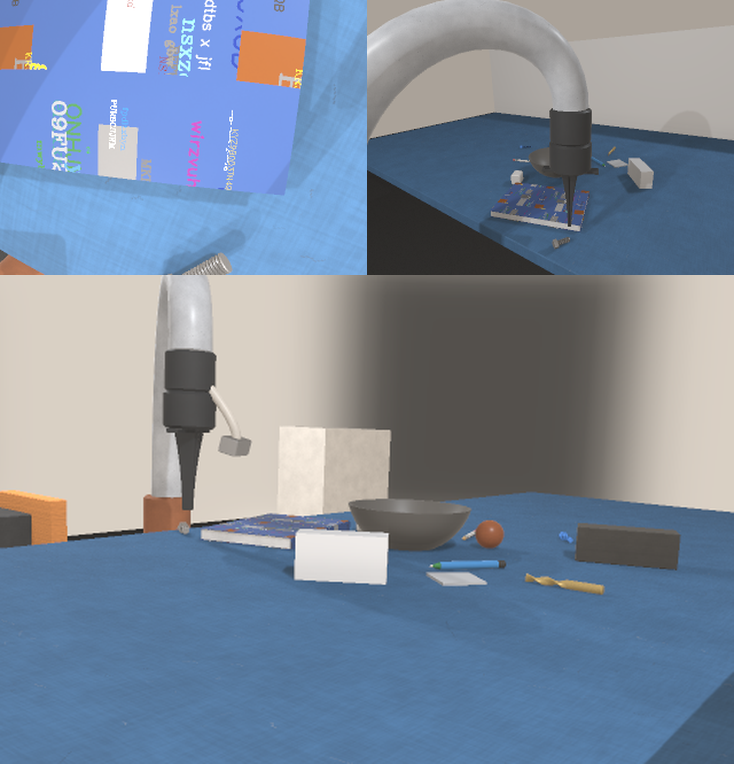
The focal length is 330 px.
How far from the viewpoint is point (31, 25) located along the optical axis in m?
0.111

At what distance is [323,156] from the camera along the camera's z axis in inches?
4.82

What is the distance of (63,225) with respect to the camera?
0.471ft

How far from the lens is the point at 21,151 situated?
0.396 feet

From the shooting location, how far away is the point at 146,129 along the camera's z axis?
0.112m

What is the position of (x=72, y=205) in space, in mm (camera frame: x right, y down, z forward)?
(-51, 30, 141)

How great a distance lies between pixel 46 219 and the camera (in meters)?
0.144

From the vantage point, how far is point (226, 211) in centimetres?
13.2

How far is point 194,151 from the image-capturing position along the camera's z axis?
0.111 m

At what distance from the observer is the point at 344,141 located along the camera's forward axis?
0.394 ft

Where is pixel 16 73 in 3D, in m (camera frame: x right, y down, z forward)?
(-0.066, -0.025, 0.115)

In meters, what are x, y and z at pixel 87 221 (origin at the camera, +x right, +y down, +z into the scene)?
(-0.044, 0.038, 0.141)
